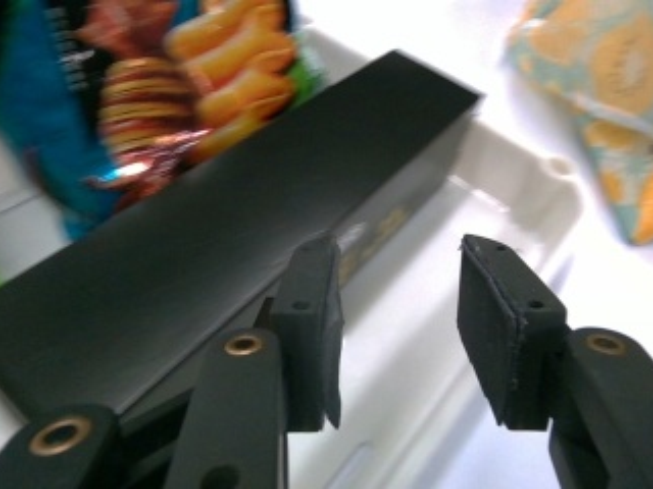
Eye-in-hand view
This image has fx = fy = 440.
Need to know if the box near (201,235) is further from the camera than pixel (280,31).
Options: Yes | No
No
Estimate depth: pixel (615,247).
Options: 22 centimeters | 46 centimeters
22 centimeters
If you stretched a string from the box near (201,235) straight to pixel (490,176), how long would it be?
Options: 2 centimeters | 15 centimeters | 4 centimeters | 8 centimeters
15 centimeters
20 centimeters — is pixel (258,255) closer than that to the camera?
Options: Yes | No
Yes
Estimate the camera's range to pixel (490,176).
Options: 22 centimeters | 10 centimeters
22 centimeters
